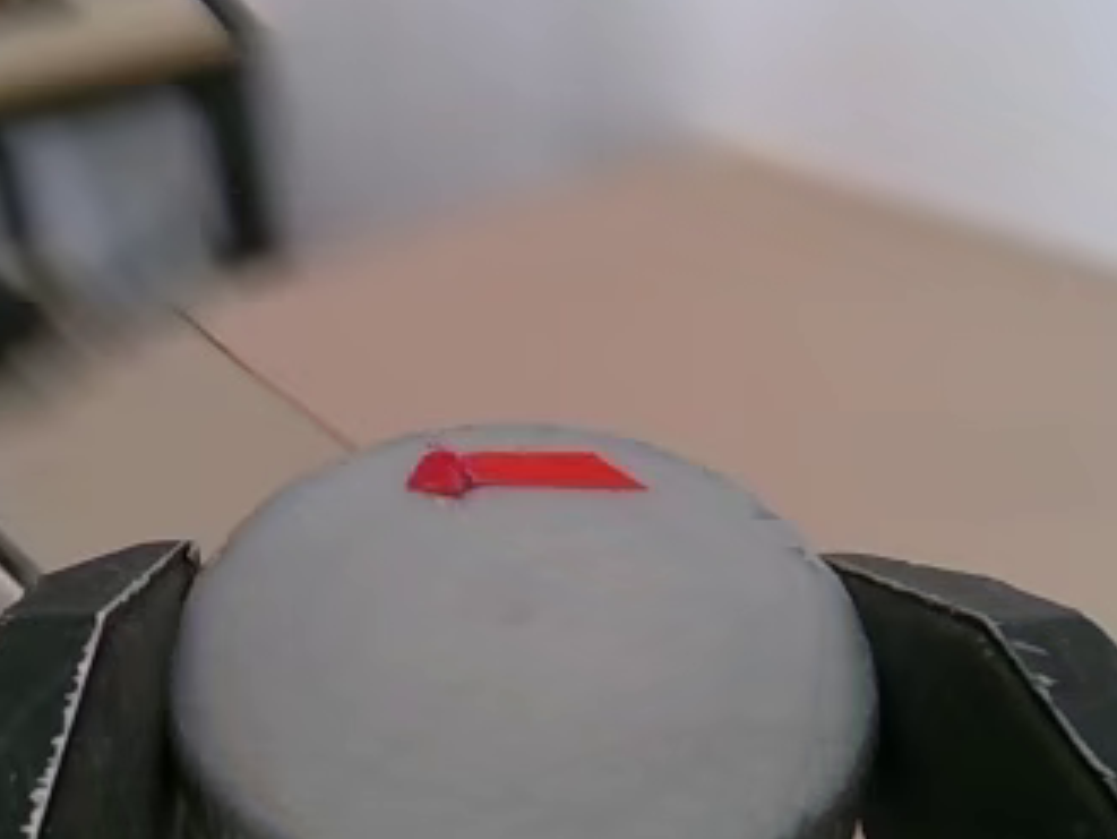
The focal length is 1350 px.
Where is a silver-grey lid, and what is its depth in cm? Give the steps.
Pixel: (517, 718)
Opposite edges: (174, 723), (874, 723)
Span in the image = 874 - 174 = 700 px
Physical span: about 4.4 cm
Distance from the camera = focal length * physical span / span in the image = 1350 * 4.4 / 700 = 8.5 cm
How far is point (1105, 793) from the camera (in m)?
0.065
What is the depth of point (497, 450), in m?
0.108
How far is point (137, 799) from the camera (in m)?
0.082
